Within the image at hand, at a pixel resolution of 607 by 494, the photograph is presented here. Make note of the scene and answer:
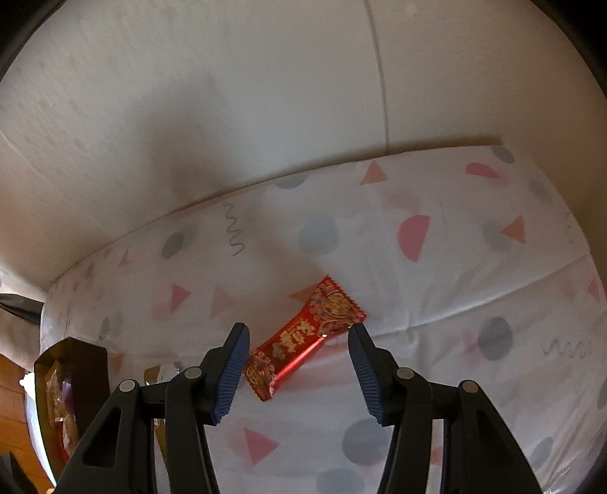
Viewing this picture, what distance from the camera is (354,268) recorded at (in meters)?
0.15

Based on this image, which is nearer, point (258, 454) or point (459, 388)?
point (459, 388)

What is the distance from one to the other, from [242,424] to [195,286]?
0.11 metres

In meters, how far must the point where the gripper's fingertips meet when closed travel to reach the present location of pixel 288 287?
0.03

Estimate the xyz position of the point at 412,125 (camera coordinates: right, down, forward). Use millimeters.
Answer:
(106, -130, 170)

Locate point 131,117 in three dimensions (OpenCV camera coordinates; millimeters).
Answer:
(-143, -126, 130)

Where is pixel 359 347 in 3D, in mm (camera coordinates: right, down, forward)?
(27, 37, 97)

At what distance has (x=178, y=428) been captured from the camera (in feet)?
0.15

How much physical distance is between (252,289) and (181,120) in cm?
15.3

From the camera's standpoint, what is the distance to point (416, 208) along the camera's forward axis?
14.9cm

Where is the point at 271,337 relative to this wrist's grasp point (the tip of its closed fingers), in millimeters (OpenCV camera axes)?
(-17, 6, 1)

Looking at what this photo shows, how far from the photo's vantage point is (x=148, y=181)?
19.8cm

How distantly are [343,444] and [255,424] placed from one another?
0.06 metres

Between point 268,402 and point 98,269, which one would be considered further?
point 98,269

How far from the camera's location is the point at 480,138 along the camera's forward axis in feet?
0.55

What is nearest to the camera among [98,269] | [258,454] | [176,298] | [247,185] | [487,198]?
[258,454]

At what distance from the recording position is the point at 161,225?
0.23 m

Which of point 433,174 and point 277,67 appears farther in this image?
point 433,174

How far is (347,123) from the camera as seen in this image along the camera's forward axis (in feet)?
0.57

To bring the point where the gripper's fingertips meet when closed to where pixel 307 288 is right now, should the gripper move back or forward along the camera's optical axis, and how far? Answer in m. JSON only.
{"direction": "forward", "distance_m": 0.020}

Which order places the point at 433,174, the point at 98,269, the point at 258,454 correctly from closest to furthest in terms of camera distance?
the point at 258,454 < the point at 433,174 < the point at 98,269

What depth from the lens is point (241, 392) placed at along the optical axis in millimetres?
132

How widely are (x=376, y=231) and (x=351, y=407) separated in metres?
0.11

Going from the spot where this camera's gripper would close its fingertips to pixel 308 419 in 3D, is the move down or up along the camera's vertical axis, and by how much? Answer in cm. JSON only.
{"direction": "down", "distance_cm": 5.3}

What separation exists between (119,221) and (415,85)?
1.196 ft

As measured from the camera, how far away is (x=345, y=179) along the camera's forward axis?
17.8 centimetres

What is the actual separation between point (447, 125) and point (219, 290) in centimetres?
25.9
